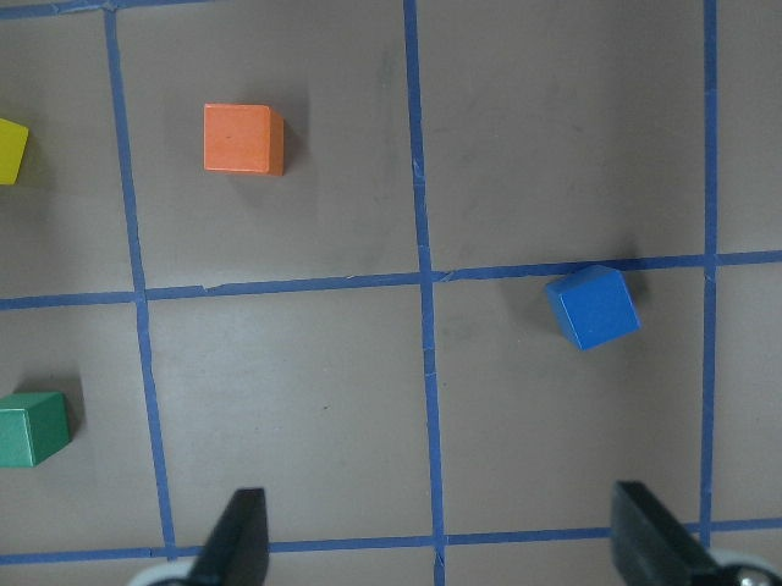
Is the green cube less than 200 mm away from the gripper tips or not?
no
